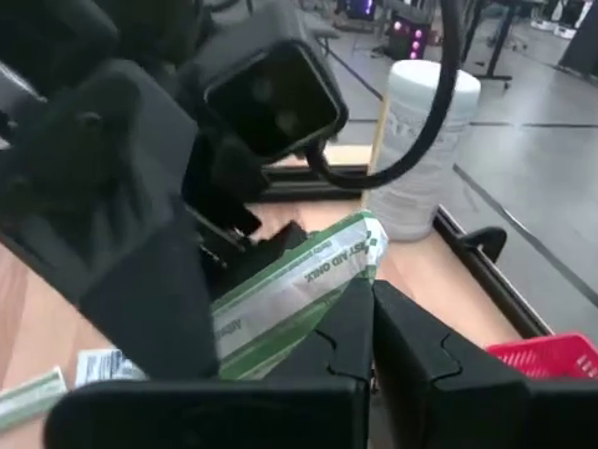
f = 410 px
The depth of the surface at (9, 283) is 42.1 cm.
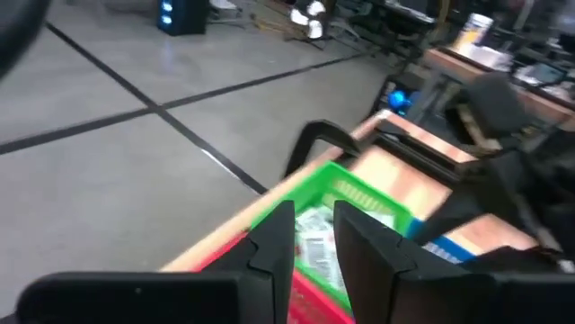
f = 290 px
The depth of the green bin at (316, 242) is 29.2 cm.
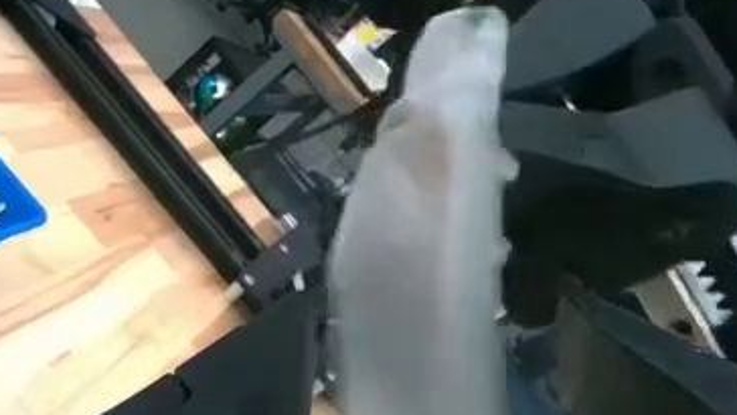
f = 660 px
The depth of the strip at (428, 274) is 8.4 cm.
